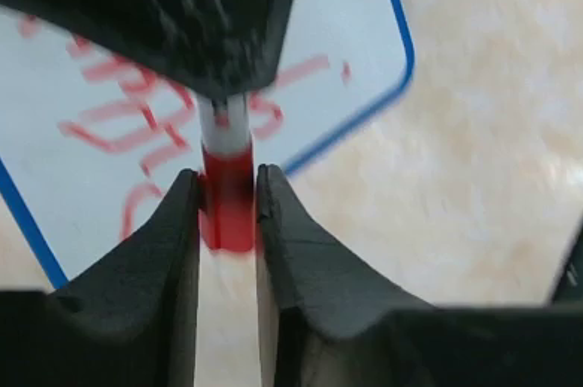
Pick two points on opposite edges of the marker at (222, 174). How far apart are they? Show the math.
Actual size: about 1.1 cm
Endpoints: (203, 174), (254, 174)
Size in the image = 254 - 203 = 51 px
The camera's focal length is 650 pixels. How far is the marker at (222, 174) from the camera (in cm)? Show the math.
Depth = focal length * actual size / size in the image = 650 * 1.1 / 51 = 14.0 cm
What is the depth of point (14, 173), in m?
0.231
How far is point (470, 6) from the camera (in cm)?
34.5
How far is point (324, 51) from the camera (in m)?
0.304
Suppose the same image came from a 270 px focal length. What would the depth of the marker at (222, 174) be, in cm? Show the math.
Depth = focal length * actual size / size in the image = 270 * 1.1 / 51 = 5.8 cm
